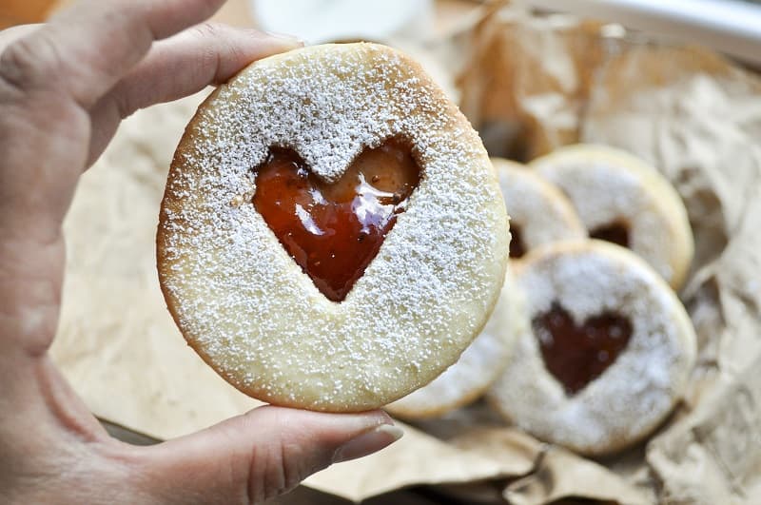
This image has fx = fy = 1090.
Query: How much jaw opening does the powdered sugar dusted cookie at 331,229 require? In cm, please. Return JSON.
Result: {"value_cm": 6.9}
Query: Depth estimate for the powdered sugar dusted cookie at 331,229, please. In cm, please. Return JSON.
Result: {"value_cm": 21.6}
